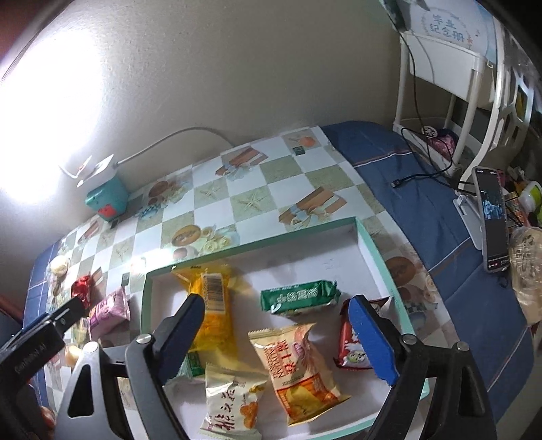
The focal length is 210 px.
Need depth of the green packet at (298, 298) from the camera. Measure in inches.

7 in

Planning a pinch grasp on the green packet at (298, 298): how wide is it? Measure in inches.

1 in

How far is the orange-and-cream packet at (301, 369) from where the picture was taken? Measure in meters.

0.15 m

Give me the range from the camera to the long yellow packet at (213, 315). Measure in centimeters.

19 cm

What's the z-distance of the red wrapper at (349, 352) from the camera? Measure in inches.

6 in

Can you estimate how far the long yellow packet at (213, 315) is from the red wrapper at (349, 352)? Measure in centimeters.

14 cm

